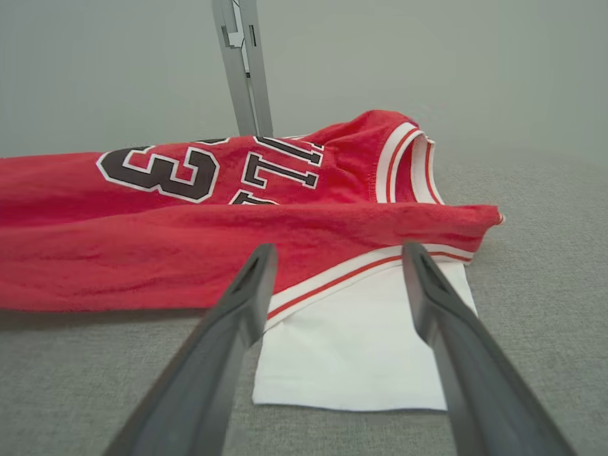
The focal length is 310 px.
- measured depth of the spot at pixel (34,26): 24 in
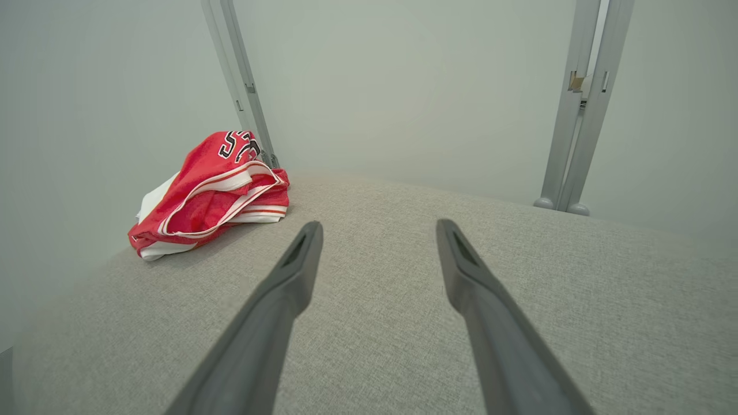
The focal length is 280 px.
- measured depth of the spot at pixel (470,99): 25 in
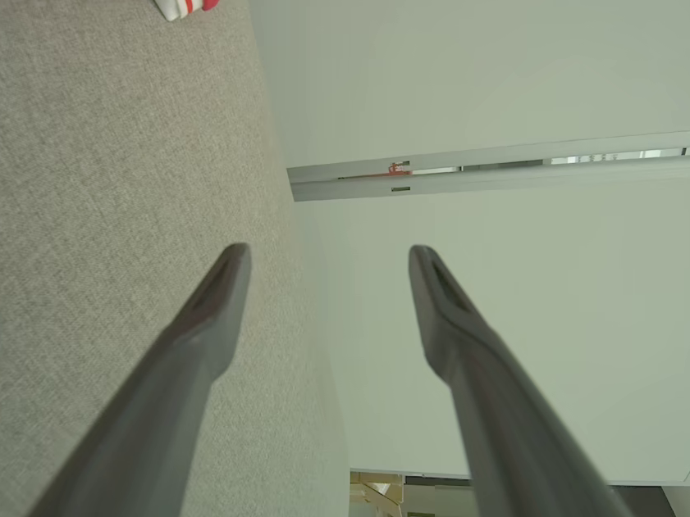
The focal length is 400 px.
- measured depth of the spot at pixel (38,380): 5 in
